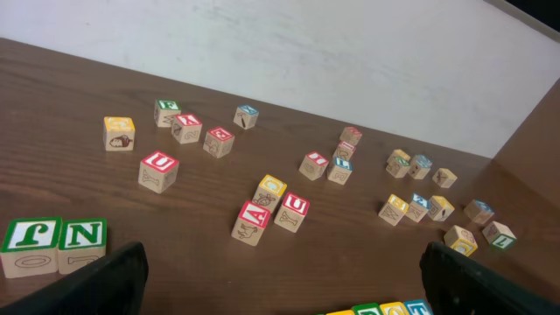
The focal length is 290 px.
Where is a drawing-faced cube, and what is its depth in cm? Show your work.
Location: (246, 116)
Endpoints: (242, 127), (250, 105)
Size in the image = sqrt((250 - 242)^2 + (127 - 105)^2) = 23 px
Actual size ≈ 4.1 cm
Distance from the camera = focal length * actual size / size in the image = 290 * 4.1 / 23 = 51.7 cm
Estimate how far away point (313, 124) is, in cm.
63.5
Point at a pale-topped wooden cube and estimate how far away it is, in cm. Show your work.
Location: (158, 165)
Endpoints: (140, 163), (174, 180)
Size in the image = sqrt((174 - 140)^2 + (180 - 163)^2) = 38 px
Actual size ≈ 4.2 cm
Distance from the camera = focal length * actual size / size in the image = 290 * 4.2 / 38 = 32.1 cm
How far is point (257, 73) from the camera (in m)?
0.602
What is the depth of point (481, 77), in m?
0.747
